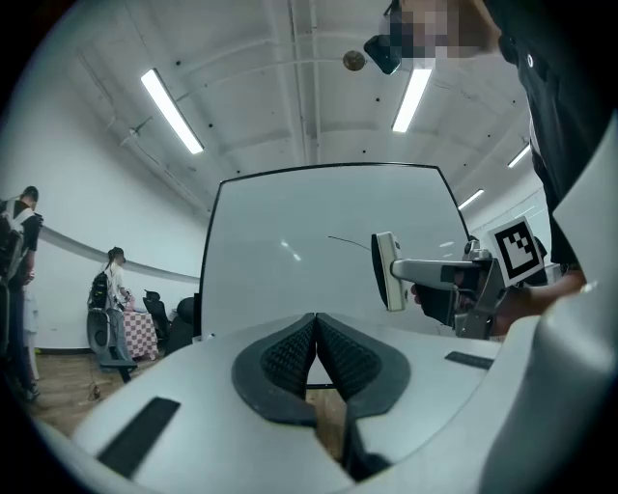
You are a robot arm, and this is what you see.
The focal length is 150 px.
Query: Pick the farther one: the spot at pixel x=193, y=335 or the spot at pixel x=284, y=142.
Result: the spot at pixel x=284, y=142
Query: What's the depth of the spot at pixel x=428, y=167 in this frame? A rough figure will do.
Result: 64 cm
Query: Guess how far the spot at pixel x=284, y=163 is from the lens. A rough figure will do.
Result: 277 cm
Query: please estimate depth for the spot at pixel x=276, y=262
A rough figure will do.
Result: 54 cm
